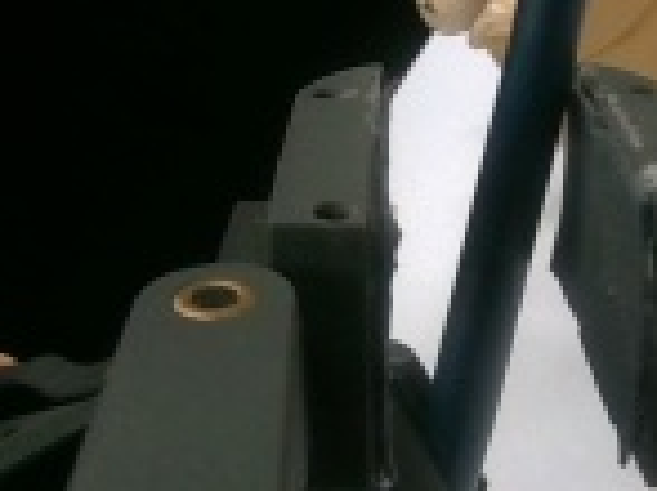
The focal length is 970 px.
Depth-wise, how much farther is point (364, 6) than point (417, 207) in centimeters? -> about 84.0 cm
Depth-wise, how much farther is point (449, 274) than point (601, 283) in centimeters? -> about 30.4 cm
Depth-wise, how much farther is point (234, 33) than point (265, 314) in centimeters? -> about 116.6 cm
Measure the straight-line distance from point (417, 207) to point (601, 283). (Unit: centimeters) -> about 36.5 cm
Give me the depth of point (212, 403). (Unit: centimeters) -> about 6.6 cm
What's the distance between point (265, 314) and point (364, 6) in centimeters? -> about 126.9 cm
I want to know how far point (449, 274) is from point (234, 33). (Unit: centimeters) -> about 90.4 cm
